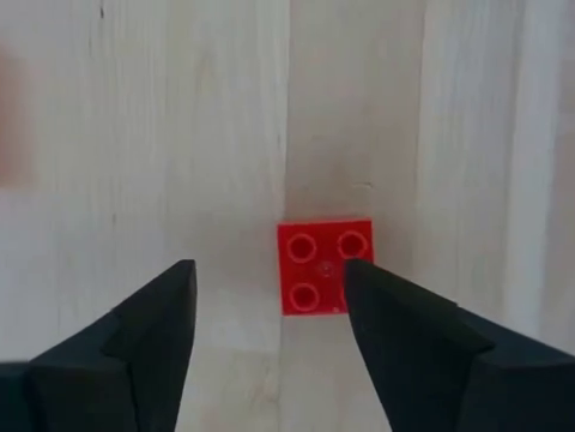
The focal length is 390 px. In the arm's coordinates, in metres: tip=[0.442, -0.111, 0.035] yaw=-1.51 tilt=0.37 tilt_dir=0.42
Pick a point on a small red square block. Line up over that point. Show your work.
Small red square block: at (316, 244)
Where the gripper would land: (275, 269)
Error right in the picture ~ 0.014 m
Error up in the picture ~ 0.008 m
Picture right, in the arm's axes = (cos(yaw), sin(yaw)) = (cos(-1.51), sin(-1.51)) = (0.061, -0.998)
Picture up, in the arm's axes = (-sin(yaw), cos(yaw)) = (0.998, 0.061)
Move = error right * picture right + error up * picture up = 0.014 * (0.061, -0.998) + 0.008 * (0.998, 0.061) = (0.009, -0.013) m
New position = tip + move = (0.442, -0.111) + (0.009, -0.013) = (0.451, -0.124) m
Distance to move = sqrt(0.009**2 + (-0.013)**2) = 0.016 m
Lined up before the move (within 0.02 m)? 0.016 < 0.02, so yes
